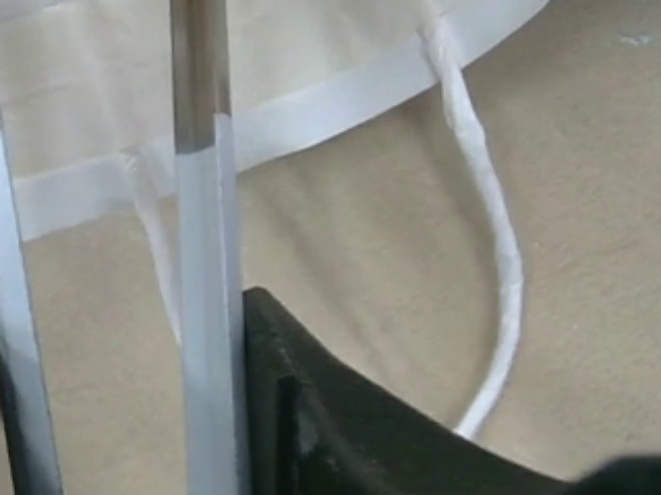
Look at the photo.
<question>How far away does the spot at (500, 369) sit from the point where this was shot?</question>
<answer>Its depth is about 22.5 cm.</answer>
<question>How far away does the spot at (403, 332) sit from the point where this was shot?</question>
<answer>Its depth is about 22.9 cm.</answer>
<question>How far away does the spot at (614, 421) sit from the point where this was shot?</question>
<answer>Its depth is about 22.3 cm.</answer>
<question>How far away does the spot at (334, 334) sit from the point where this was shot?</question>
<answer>Its depth is about 23.3 cm.</answer>
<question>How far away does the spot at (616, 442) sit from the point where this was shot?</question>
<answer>Its depth is about 22.3 cm.</answer>
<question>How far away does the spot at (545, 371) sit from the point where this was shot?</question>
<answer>Its depth is about 22.4 cm.</answer>
